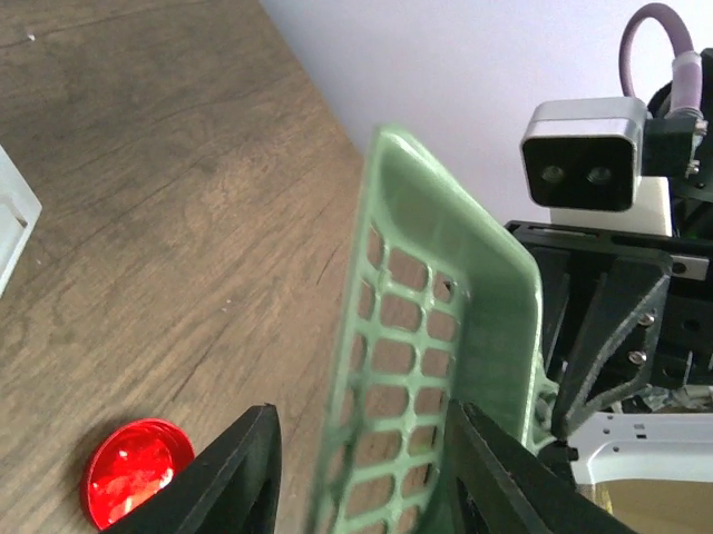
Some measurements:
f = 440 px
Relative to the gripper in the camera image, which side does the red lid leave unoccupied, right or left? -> Right.
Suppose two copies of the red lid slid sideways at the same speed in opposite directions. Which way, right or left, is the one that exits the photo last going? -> Right.
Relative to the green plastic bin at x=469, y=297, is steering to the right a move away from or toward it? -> Toward.
